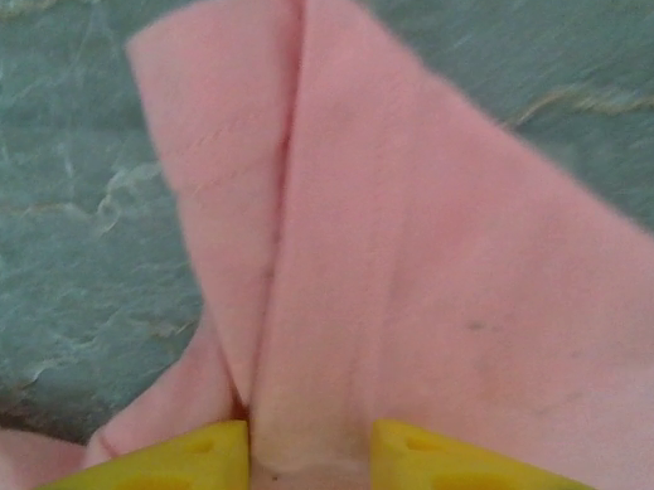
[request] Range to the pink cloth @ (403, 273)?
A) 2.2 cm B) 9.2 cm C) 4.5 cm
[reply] B)
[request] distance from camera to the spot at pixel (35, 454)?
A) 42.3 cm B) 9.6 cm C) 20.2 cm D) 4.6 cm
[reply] B)
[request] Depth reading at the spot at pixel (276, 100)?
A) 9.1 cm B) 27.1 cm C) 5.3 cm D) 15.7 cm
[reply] A)
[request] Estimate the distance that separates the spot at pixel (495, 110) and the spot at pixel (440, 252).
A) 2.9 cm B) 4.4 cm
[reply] A)
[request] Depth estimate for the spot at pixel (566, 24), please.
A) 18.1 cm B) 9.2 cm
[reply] B)
